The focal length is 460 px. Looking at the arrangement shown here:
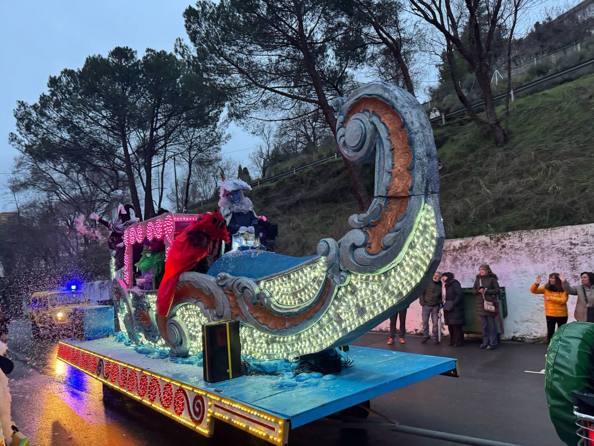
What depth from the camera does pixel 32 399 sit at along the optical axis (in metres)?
6.72

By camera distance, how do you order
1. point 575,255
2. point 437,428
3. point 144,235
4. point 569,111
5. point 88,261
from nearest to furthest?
point 437,428, point 144,235, point 575,255, point 569,111, point 88,261

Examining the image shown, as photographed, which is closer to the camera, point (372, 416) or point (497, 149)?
point (372, 416)

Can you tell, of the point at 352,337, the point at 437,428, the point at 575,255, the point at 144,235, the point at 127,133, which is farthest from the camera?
the point at 127,133

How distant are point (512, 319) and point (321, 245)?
645 cm

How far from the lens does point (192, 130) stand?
69.4 feet

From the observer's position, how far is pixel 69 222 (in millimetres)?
26297

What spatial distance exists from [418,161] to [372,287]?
37.7 inches

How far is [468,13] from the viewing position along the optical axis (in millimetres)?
17203

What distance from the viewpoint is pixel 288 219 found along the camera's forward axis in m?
20.8

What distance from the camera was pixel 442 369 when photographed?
398 cm

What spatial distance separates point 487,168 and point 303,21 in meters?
7.12

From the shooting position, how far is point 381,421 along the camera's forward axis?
190 inches

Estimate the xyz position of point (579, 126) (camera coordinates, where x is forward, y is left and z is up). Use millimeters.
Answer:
(12711, -7855, 2676)

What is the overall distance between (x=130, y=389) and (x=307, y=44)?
39.0 feet

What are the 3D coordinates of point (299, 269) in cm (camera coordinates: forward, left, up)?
(382, -2, -39)

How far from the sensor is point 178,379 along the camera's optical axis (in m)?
3.96

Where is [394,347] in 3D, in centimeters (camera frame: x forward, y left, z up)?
(852, -181, -231)

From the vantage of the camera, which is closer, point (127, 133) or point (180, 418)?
point (180, 418)

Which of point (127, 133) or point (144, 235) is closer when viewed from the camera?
point (144, 235)

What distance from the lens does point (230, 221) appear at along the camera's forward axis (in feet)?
18.1

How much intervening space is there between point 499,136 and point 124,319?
40.6 feet

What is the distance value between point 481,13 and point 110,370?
17.1 meters
